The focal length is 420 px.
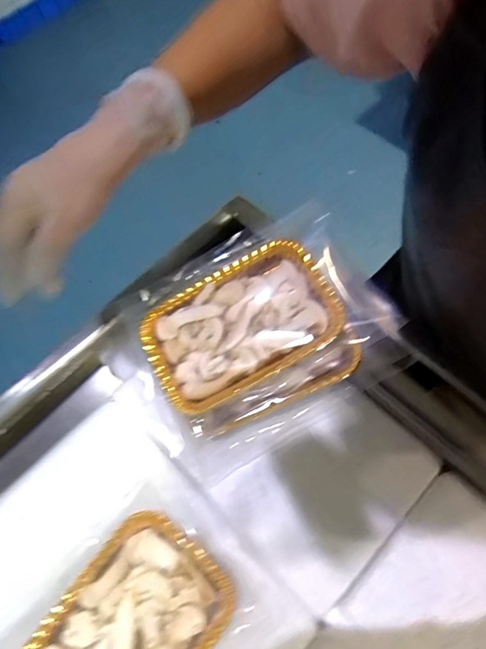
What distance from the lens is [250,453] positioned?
423mm

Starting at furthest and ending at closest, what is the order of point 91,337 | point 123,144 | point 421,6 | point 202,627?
1. point 91,337
2. point 202,627
3. point 123,144
4. point 421,6

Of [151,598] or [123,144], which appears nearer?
[123,144]

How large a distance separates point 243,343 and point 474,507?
0.27 m

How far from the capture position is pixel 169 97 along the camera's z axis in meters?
0.30

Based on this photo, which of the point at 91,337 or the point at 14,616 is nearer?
the point at 14,616

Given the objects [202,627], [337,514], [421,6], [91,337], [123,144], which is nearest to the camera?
[421,6]

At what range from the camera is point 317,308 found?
16.63 inches

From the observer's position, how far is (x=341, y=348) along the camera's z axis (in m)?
0.41

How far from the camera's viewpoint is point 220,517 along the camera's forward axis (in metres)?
0.40

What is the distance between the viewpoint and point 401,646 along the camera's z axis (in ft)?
1.16

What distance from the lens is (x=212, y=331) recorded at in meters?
0.43

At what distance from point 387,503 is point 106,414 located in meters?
0.30

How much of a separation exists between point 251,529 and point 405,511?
146 mm

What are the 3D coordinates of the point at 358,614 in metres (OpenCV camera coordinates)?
(0.101, 0.252, 0.366)

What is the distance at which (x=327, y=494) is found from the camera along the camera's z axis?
406mm

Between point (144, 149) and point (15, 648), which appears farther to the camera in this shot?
point (15, 648)

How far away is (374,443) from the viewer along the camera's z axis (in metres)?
0.42

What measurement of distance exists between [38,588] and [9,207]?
0.34 m

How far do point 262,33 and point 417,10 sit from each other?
0.424 ft

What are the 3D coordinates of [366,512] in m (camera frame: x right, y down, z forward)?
(0.117, 0.179, 0.400)

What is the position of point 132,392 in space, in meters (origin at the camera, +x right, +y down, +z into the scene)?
(-0.119, 0.073, 0.453)

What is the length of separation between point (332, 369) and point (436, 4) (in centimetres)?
28.5
